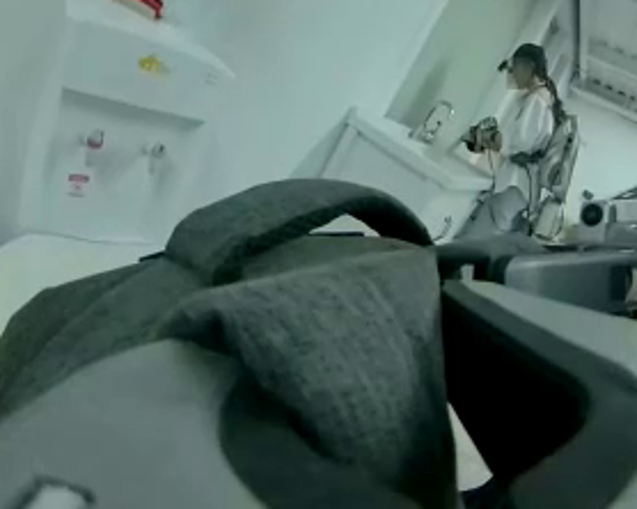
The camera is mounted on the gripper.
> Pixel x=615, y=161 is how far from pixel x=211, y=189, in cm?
495.5 cm
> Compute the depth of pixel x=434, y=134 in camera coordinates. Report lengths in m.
1.650 m
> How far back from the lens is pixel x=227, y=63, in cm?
86.9 cm
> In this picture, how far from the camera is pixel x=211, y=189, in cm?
115.2 cm
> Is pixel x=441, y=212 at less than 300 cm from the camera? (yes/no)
yes
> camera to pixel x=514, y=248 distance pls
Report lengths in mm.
168 mm
